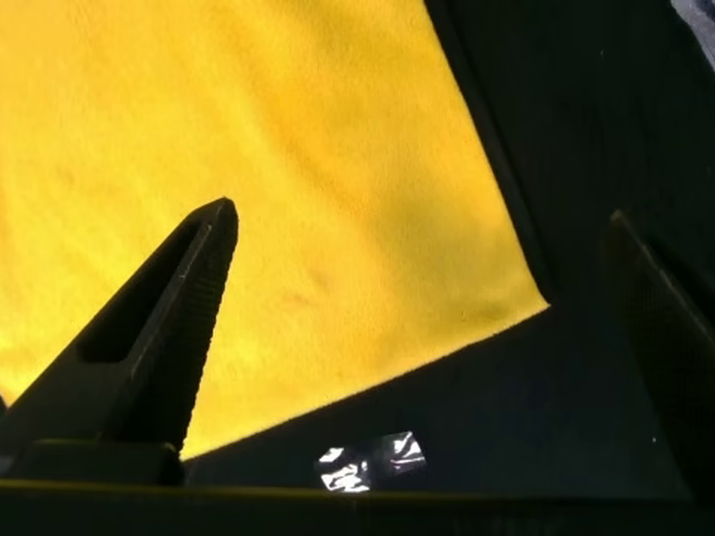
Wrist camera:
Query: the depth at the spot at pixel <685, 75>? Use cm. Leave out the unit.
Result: 20.8
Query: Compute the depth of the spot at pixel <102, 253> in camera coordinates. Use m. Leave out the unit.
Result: 0.244
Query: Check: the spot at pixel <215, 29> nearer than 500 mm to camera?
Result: Yes.
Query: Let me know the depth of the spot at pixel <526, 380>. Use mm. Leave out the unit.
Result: 251
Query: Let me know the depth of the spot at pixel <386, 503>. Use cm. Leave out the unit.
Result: 5.2
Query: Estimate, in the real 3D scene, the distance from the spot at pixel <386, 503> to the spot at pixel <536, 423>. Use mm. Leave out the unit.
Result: 234
